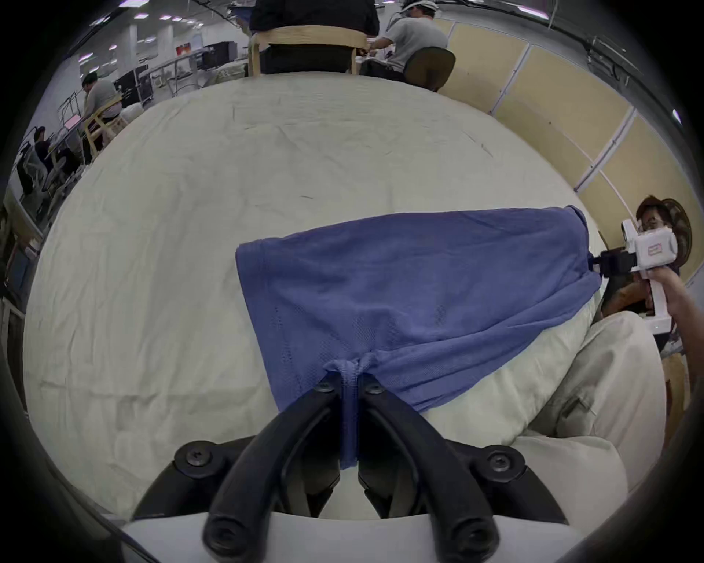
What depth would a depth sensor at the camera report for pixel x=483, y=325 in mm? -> 157mm
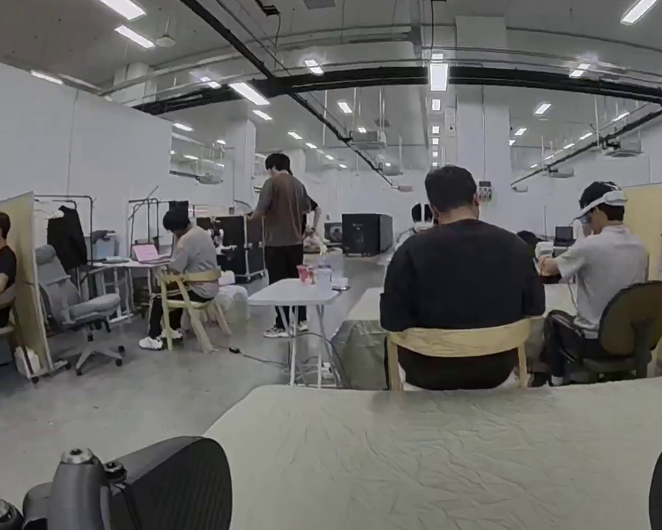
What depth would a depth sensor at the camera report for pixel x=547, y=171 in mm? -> 6006mm
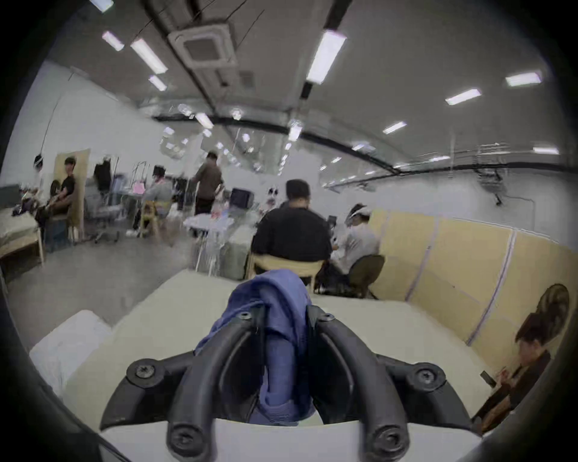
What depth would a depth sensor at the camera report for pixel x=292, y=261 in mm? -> 1094mm
